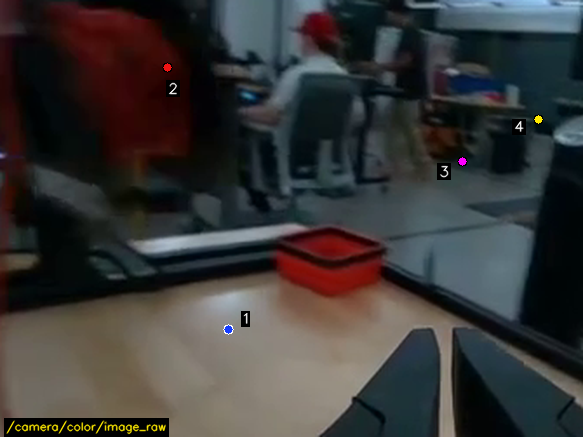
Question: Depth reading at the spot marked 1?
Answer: 60.2 centimeters

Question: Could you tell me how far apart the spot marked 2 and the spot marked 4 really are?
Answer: 577.8 centimeters

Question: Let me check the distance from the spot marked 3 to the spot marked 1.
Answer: 559.2 centimeters

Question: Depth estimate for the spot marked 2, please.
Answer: 17.0 centimeters

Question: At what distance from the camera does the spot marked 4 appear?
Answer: 531.0 centimeters

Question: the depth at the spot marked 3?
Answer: 582.2 centimeters

